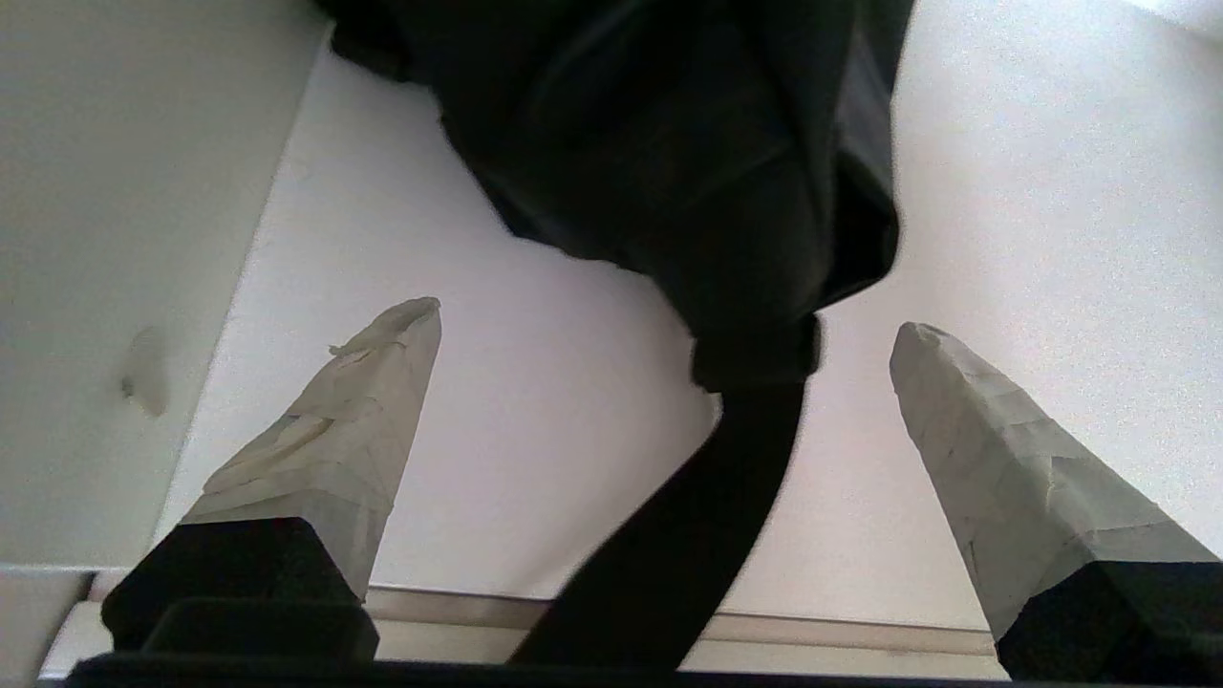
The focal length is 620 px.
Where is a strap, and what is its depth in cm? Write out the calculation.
Location: (626, 617)
Edges: (639, 508), (733, 580)
Size in the image = sqrt((733 - 639)^2 + (580 - 508)^2) = 118 px
Physical size ≈ 4.1 cm
Distance = focal length * physical size / size in the image = 620 * 4.1 / 118 = 21.5 cm
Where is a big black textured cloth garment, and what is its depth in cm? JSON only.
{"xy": [579, 122], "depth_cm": 17.7}
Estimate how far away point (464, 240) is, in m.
0.232
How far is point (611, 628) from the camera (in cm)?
19.7
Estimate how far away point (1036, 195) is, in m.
0.360
